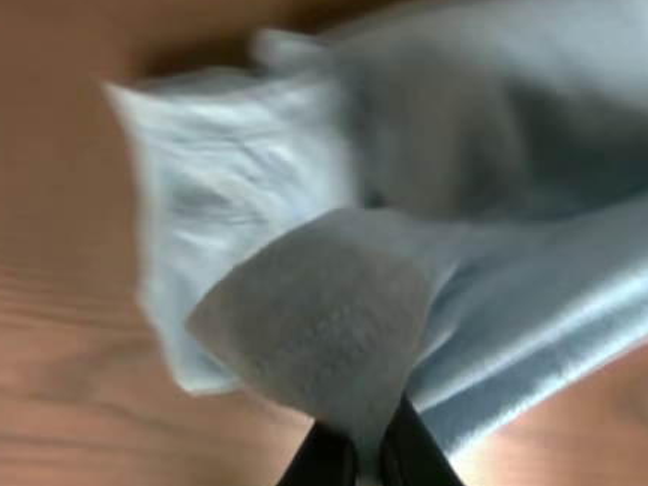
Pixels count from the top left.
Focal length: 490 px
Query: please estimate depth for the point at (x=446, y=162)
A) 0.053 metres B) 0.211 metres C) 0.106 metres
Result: B) 0.211 metres
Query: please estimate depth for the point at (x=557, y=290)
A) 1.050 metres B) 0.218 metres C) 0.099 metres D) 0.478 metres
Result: B) 0.218 metres
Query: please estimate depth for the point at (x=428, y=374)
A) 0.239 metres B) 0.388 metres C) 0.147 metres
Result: A) 0.239 metres
